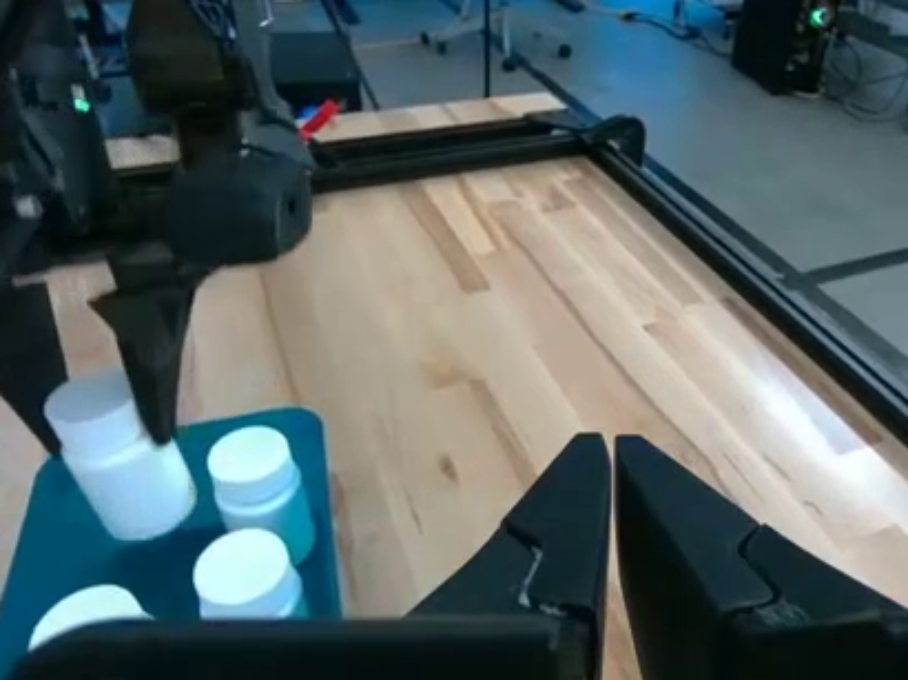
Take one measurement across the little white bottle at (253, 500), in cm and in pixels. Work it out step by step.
True size ≈ 3.6 cm
Edges: (221, 510), (301, 486)
Size in pixels = √((301 - 221)² + (510 - 486)²) = 84 px
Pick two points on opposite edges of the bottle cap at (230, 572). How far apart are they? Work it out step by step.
True size ≈ 3.8 cm
Edges: (193, 572), (295, 572)
Size in pixels = 295 - 193 = 102 px
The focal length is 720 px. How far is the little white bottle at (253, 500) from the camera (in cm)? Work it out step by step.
Distance from the camera = focal length × true size / size in pixels = 720 × 3.6 / 84 = 30.9 cm
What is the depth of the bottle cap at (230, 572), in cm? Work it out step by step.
Distance from the camera = focal length × true size / size in pixels = 720 × 3.8 / 102 = 26.8 cm
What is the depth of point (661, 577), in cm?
7.8
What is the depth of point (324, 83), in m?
1.823
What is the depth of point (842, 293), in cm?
216.1
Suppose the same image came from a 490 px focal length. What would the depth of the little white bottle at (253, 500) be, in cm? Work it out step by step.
Distance from the camera = focal length × true size / size in pixels = 490 × 3.6 / 84 = 21.0 cm
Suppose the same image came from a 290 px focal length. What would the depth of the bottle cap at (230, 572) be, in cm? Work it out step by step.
Distance from the camera = focal length × true size / size in pixels = 290 × 3.8 / 102 = 10.8 cm
